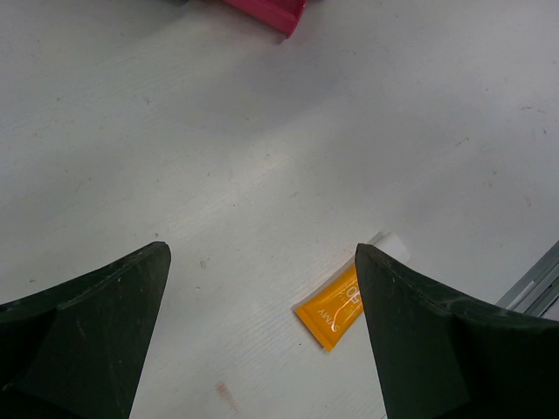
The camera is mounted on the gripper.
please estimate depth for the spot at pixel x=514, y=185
Approximately 382 mm
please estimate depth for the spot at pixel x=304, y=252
Approximately 310 mm
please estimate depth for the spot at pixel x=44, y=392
Approximately 72 mm
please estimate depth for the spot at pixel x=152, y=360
Approximately 266 mm
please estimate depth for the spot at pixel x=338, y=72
Approximately 350 mm
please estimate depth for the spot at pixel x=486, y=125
Approximately 386 mm
